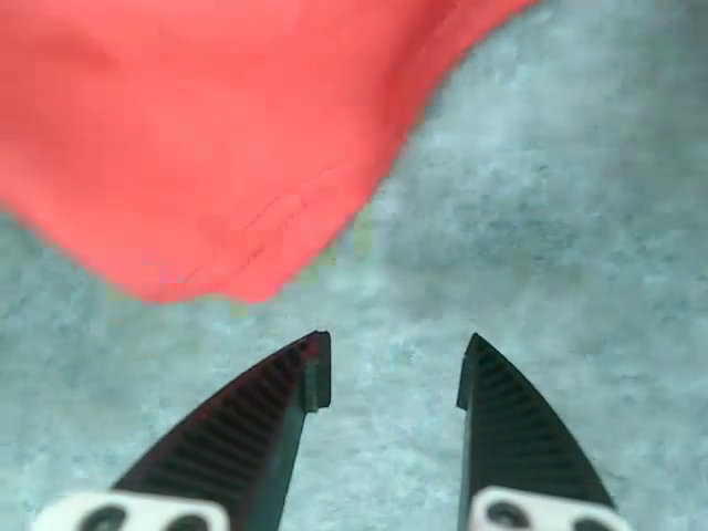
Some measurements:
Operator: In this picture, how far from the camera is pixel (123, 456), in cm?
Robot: Roughly 19.2 cm
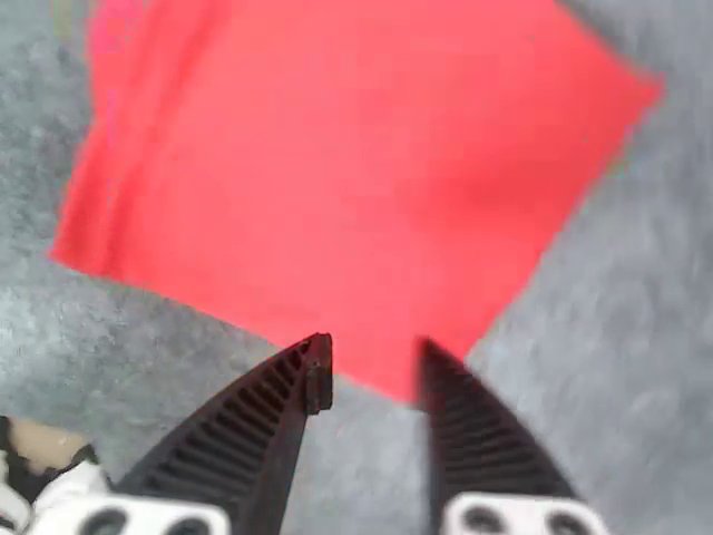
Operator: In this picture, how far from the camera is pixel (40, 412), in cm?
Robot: Roughly 24.1 cm
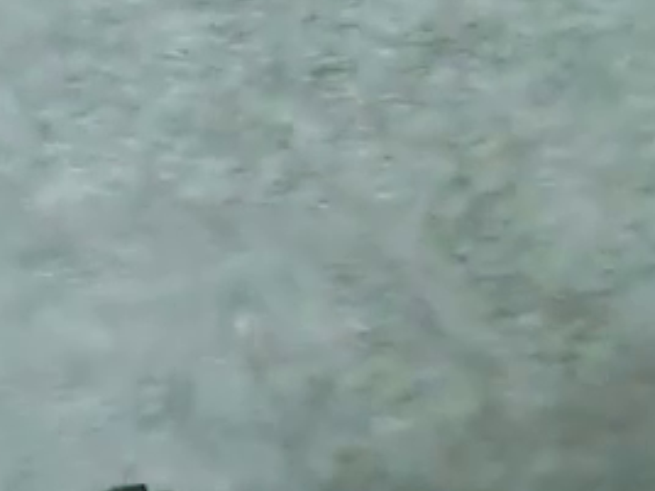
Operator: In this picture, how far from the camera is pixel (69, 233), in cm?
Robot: Roughly 25.8 cm
